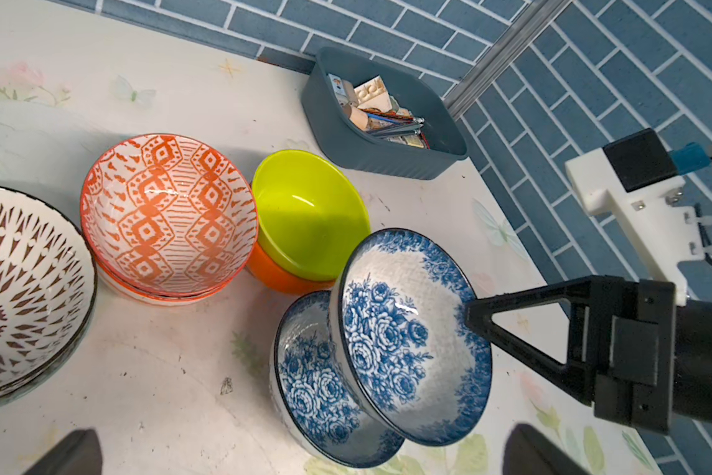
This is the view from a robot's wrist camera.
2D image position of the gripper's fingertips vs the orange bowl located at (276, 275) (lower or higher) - Lower.
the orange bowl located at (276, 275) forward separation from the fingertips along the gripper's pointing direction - 20.9 cm.
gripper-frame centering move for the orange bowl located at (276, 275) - Left by 1.9 cm / down by 11.6 cm.
